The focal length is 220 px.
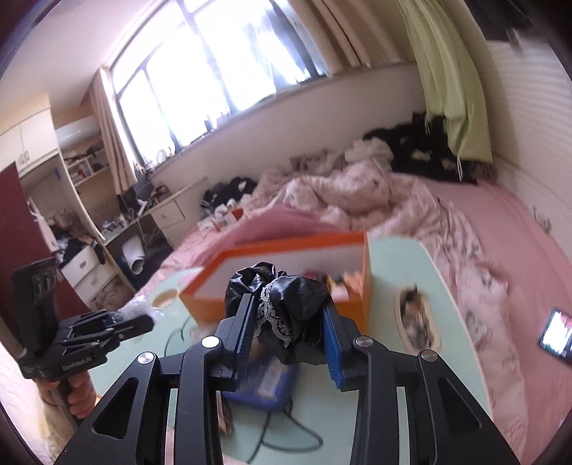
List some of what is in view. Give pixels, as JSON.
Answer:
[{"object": "pink bed", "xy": [501, 229]}]

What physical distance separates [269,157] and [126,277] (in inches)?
63.36

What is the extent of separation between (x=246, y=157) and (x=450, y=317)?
154.0 cm

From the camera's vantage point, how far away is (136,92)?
56.31 inches

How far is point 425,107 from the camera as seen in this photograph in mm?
905

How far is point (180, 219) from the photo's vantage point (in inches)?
58.29

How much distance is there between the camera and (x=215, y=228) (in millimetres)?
1342

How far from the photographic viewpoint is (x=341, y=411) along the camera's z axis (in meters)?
0.138

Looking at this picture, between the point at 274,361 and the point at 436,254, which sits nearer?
the point at 274,361

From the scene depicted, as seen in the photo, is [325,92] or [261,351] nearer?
[261,351]

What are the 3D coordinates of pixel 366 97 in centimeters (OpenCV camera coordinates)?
(46.5, -83.8, 100.5)

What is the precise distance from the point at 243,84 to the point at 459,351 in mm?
1731

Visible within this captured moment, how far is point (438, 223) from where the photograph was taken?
1.707 feet

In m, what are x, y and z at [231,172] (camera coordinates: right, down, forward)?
(-0.414, -0.536, 1.576)

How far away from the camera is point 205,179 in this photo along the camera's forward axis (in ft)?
5.425

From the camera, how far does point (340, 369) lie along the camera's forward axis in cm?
6.8

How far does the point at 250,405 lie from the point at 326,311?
0.143 metres

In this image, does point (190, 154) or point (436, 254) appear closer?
point (436, 254)
